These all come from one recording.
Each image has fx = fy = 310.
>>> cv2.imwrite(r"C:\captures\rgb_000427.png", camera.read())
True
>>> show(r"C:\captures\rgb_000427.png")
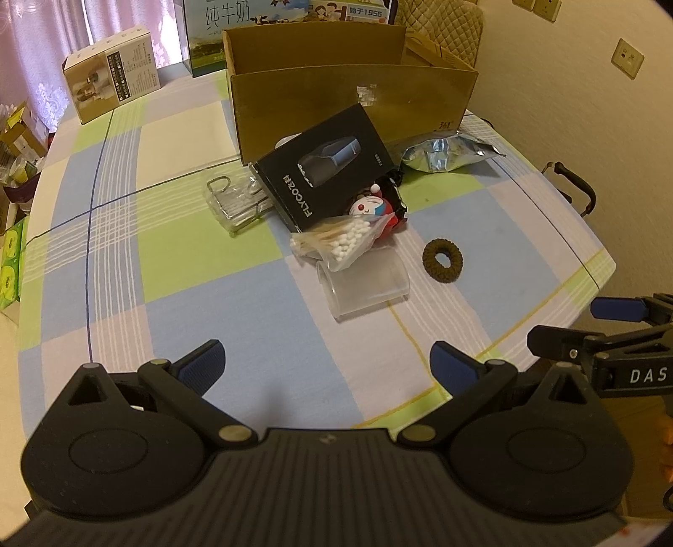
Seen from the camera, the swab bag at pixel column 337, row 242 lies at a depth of 0.255 meters.
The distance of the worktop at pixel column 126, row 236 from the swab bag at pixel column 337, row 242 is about 0.246 meters.
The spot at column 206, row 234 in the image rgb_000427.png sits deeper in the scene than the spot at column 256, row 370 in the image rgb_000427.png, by 0.072 meters.
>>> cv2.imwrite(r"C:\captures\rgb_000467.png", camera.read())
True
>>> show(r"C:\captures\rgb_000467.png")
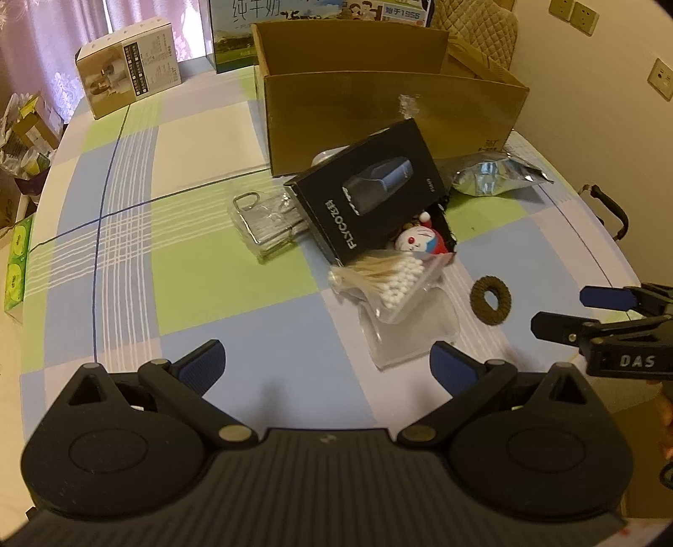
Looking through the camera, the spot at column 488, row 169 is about 0.309 meters away.
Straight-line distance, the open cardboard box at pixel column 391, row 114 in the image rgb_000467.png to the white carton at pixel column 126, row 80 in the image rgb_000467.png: 0.466 meters.
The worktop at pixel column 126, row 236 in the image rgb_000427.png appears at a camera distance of 0.308 meters.
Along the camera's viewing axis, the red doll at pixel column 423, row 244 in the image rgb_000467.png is 0.252 meters out.
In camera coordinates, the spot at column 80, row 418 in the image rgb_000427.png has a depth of 0.051 meters.
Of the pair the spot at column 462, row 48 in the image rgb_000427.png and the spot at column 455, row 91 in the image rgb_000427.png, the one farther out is the spot at column 462, row 48 in the image rgb_000427.png.
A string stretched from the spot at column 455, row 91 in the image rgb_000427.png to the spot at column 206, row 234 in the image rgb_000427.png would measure 0.377 meters.
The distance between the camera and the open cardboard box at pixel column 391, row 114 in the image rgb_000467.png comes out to 0.303 meters.
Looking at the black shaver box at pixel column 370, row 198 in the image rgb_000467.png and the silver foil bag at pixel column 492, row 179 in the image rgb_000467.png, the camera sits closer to the black shaver box.
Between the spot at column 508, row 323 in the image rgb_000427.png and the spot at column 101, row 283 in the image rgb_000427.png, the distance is 0.432 meters.
